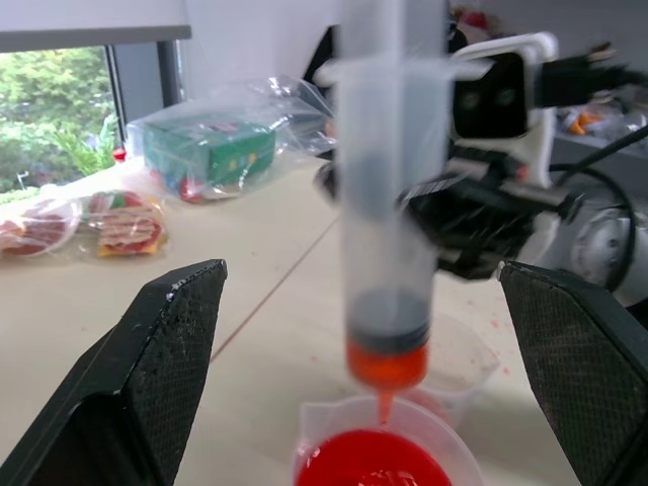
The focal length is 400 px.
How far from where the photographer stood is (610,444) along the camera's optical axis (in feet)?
0.207

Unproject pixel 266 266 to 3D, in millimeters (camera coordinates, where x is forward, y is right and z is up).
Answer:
(462, -65, -23)

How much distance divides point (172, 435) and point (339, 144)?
104mm

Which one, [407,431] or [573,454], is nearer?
[573,454]

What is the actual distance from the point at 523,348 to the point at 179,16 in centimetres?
100.2

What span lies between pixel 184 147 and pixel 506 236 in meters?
0.481

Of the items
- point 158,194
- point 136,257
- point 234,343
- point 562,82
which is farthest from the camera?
point 158,194

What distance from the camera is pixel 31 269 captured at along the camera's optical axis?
40.7 cm

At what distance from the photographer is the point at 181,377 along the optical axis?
0.073m

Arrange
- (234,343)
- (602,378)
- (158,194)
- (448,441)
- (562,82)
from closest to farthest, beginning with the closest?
(602,378) → (562,82) → (448,441) → (234,343) → (158,194)

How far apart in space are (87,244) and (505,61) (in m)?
0.428

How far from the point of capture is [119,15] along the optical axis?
753 millimetres

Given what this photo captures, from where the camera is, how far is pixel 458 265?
0.177 meters

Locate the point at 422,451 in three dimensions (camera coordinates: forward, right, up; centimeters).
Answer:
(21.5, 5.4, -11.1)

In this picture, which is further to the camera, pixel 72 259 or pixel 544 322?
pixel 72 259

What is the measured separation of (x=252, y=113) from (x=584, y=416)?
0.674m

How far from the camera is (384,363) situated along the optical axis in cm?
16.8

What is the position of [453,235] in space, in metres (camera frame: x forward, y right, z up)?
(0.136, 0.044, 0.004)

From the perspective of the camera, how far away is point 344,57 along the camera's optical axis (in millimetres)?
130

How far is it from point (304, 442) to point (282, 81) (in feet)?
2.123

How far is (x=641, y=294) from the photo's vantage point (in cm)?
23.8

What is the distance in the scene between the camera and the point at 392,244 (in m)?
0.141

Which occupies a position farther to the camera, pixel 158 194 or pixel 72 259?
pixel 158 194
